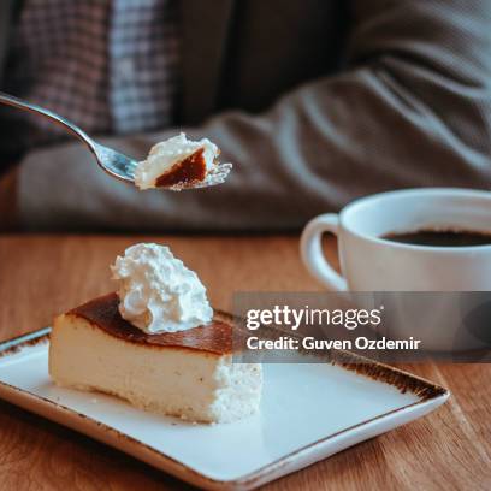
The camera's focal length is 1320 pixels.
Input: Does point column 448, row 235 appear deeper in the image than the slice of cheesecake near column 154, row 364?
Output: Yes.
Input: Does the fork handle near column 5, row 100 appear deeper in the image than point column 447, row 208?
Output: No.
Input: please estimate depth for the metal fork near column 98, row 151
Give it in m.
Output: 0.580 meters.
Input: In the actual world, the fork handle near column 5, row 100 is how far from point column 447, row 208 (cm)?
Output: 22.1 centimeters.
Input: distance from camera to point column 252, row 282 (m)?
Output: 0.680 meters.
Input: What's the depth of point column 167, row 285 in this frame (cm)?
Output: 54.1 centimeters.
